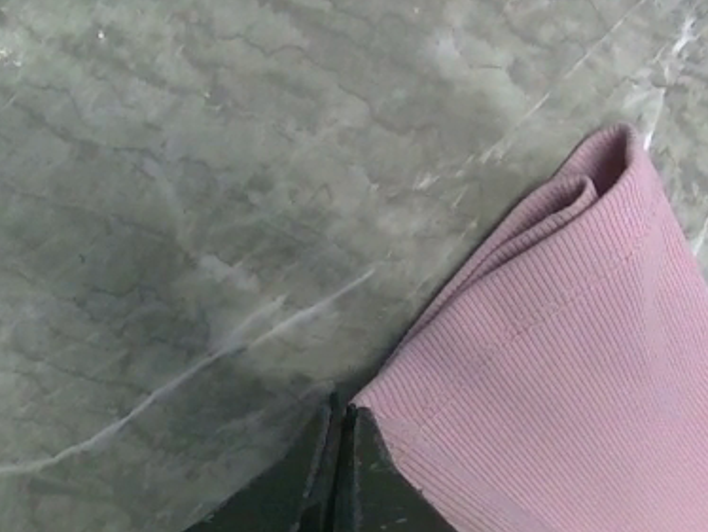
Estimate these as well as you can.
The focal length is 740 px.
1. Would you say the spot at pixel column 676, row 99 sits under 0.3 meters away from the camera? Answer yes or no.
yes
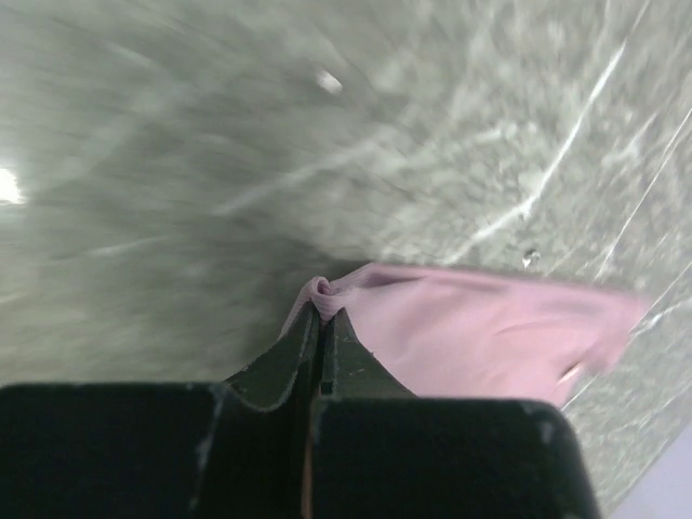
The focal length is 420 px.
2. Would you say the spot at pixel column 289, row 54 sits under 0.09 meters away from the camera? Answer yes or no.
no
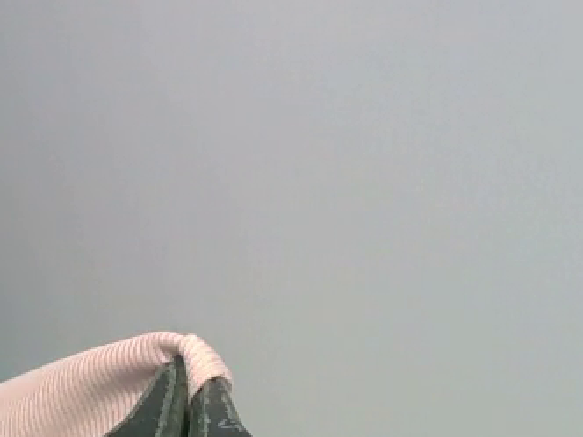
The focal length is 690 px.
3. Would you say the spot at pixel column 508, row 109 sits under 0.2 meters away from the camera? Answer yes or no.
no
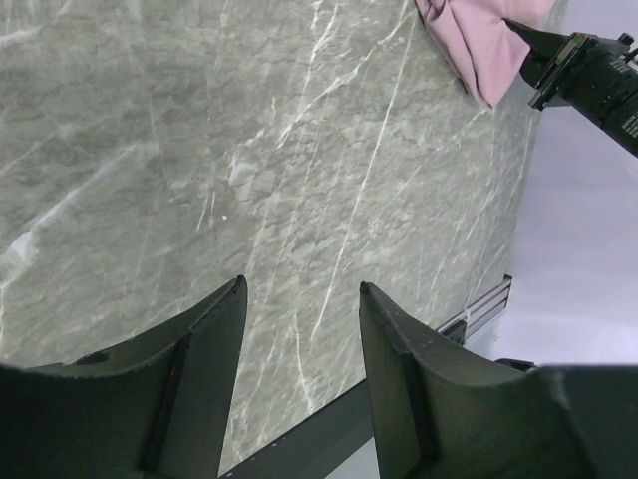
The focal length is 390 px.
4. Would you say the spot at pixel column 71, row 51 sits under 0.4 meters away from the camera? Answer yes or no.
yes
